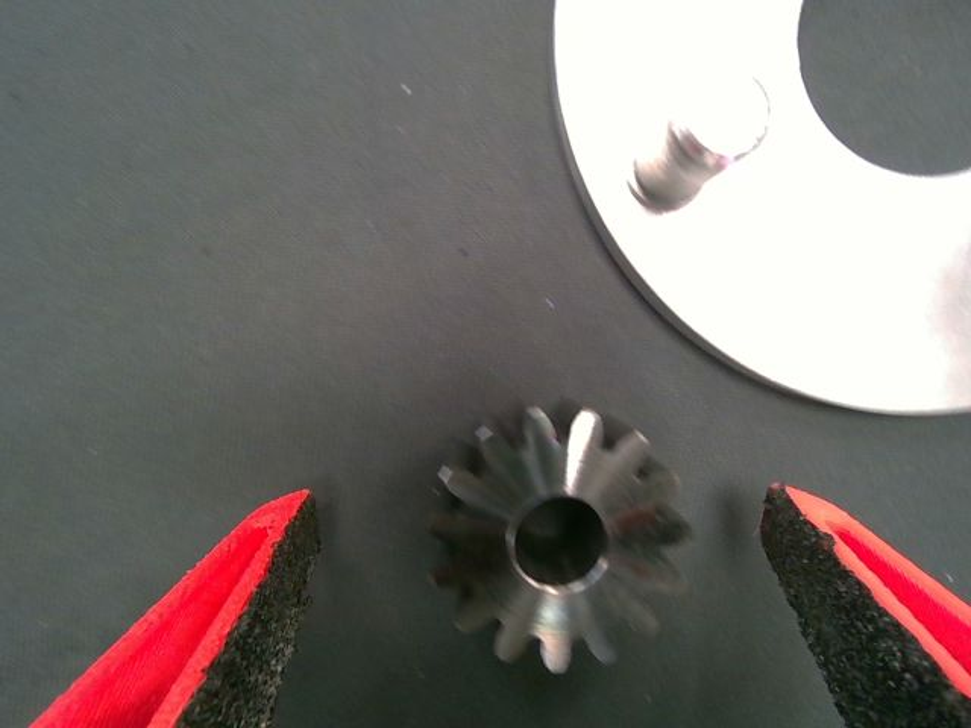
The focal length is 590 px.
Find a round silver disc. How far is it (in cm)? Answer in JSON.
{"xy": [813, 264], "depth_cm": 10.8}
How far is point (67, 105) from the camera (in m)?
0.109
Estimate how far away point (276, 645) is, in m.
0.078
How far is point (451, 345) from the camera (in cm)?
11.3
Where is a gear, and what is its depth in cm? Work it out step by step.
Location: (557, 531)
Opposite edges: (438, 537), (673, 544)
Size in the image = √((673 - 438)² + (544 - 537)²) = 235 px
Real size ≈ 3.7 cm
Depth = focal length · real size / size in the image = 590 · 3.7 / 235 = 9.3 cm
